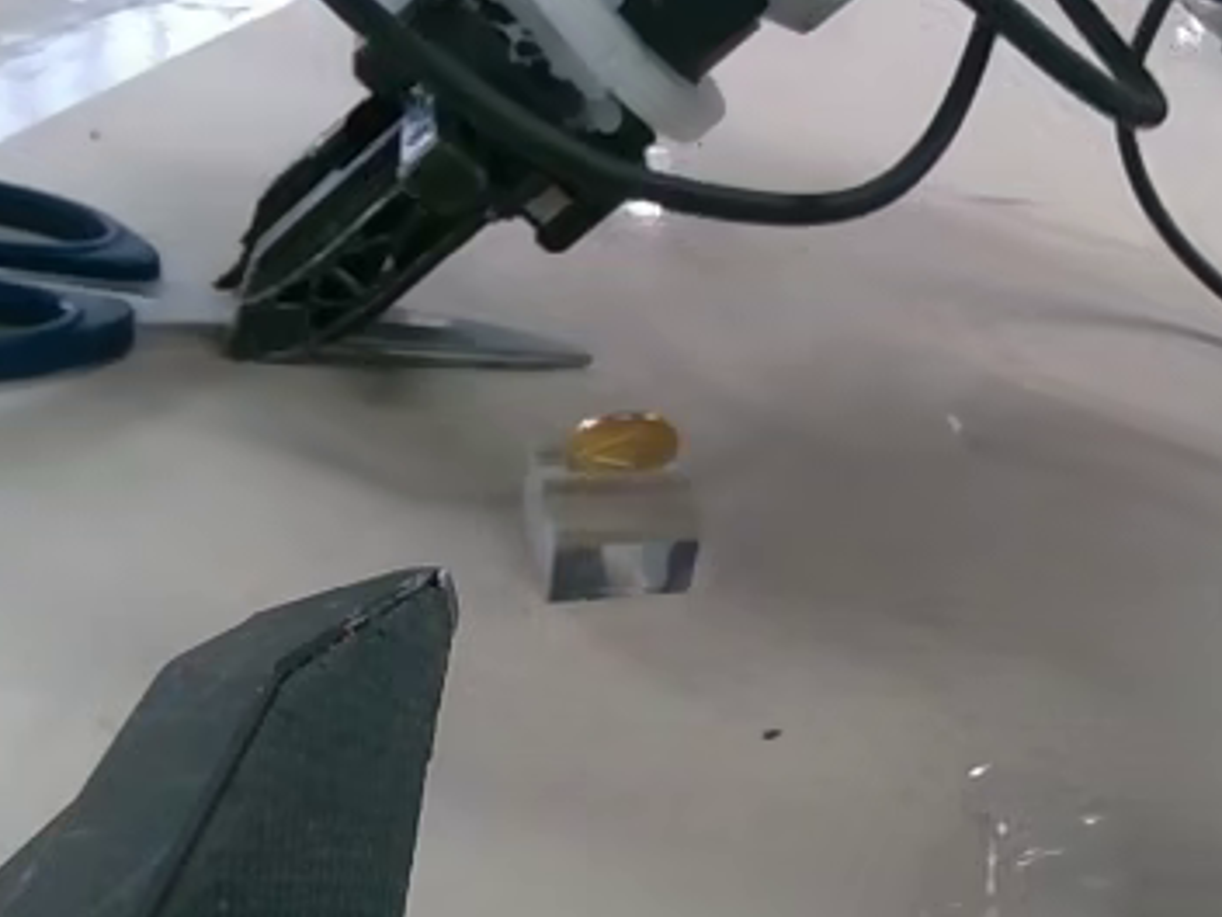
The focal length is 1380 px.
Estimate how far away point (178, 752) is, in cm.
6.8
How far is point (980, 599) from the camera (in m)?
0.267
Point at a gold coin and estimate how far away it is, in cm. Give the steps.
Position in the image: (626, 442)
Edge pixels: (567, 442), (678, 442)
Size in the image = 678 - 567 = 111 px
True size ~ 2.0 cm
Depth = focal length * true size / size in the image = 1380 * 2.0 / 111 = 24.9 cm
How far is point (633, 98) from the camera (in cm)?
25.4
